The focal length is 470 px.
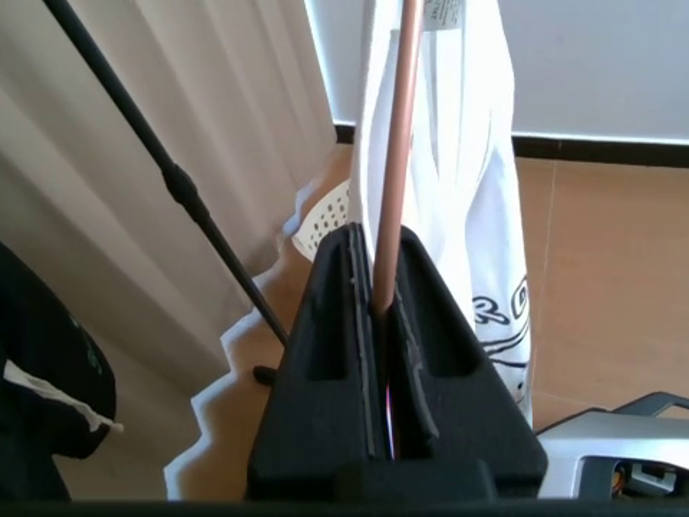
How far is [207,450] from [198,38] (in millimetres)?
1003

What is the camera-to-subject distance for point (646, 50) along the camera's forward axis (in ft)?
3.871

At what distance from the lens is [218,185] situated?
42.30 inches

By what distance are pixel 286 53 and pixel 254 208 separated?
0.425 m

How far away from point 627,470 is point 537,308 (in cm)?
51.2

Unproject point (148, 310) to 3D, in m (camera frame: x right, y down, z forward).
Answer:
(-0.414, 0.110, 0.968)

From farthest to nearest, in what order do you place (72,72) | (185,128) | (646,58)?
(646,58)
(185,128)
(72,72)

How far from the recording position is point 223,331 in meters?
1.257

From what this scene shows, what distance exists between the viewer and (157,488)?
1.116 m

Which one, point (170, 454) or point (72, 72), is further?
point (170, 454)

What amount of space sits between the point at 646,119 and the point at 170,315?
139.1cm

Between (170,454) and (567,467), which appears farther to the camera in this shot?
(170,454)

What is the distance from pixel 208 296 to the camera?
1156 mm

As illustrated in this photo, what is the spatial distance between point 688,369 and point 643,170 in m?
0.655

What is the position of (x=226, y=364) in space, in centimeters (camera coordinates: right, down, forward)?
(-33.7, 29.9, 131.0)

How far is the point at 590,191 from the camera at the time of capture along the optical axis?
146.6 cm

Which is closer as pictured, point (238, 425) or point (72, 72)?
point (72, 72)

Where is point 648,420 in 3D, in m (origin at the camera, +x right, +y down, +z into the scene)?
(0.539, 0.287, 0.830)

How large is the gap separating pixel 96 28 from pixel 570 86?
47.79 inches

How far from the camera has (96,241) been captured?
0.805 m

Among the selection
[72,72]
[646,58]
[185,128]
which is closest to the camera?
[72,72]

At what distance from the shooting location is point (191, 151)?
95.9cm

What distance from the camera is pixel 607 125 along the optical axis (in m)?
1.394
